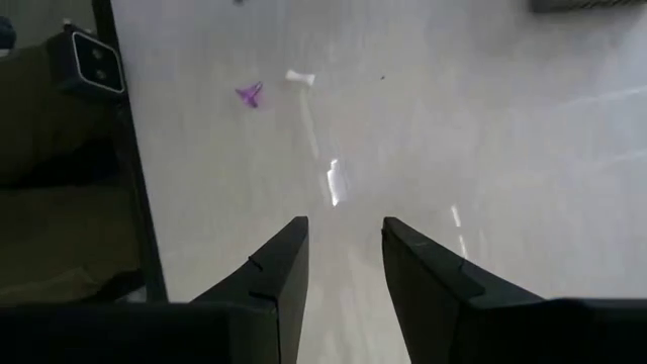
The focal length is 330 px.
Taken left-right from the claw, the small purple Halloween decoration is located three inches left.
The along-axis distance from the fingertips to the small purple Halloween decoration works out to eight inches.
From the hand camera's perspective, the small purple Halloween decoration is offset from the gripper centerline by one inch up.
